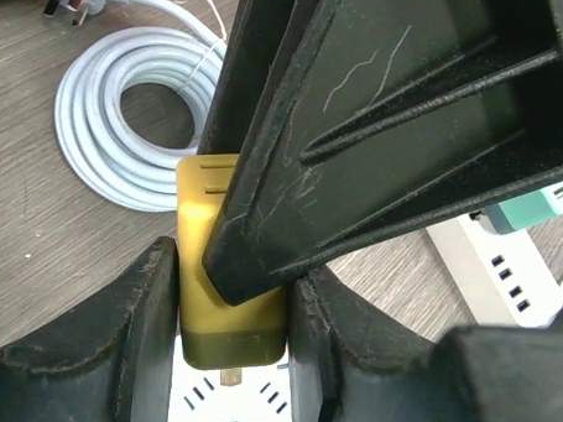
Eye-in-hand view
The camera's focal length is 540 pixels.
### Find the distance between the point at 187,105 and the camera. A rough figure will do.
around 33 cm

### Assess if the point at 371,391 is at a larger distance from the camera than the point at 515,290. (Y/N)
N

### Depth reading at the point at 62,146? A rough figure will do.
around 27 cm

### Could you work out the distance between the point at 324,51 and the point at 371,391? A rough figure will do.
around 7 cm

